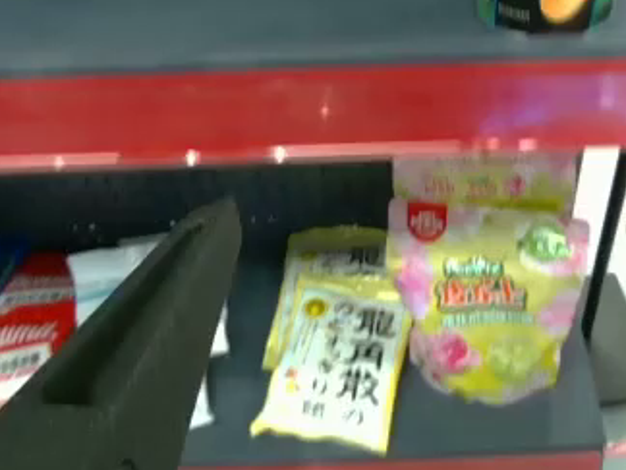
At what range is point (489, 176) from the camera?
57.4 centimetres

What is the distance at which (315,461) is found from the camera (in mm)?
600

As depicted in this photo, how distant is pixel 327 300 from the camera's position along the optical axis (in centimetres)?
69.0

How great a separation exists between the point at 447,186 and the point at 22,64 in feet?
1.23

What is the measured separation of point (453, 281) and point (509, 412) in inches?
6.33

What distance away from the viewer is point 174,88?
0.968 ft

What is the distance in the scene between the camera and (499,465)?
0.57m

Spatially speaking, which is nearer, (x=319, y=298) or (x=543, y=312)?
(x=543, y=312)

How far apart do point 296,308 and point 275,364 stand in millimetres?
63

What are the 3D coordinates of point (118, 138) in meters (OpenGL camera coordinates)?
(-0.086, 0.044, -0.306)

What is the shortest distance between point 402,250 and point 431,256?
1.05 inches

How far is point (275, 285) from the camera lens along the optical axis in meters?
0.75

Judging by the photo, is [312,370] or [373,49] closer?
[373,49]

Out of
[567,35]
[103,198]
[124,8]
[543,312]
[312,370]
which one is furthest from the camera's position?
[103,198]

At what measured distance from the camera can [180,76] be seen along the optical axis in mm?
294

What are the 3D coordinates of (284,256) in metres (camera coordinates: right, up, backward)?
(-0.030, -0.027, -0.778)

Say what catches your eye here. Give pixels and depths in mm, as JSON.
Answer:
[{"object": "shelf", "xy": [279, 97], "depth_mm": 289}, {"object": "yellow packet", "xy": [333, 358], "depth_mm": 642}, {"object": "pink-and-green bag", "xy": [491, 291], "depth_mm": 531}]

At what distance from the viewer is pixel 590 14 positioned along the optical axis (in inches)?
10.43
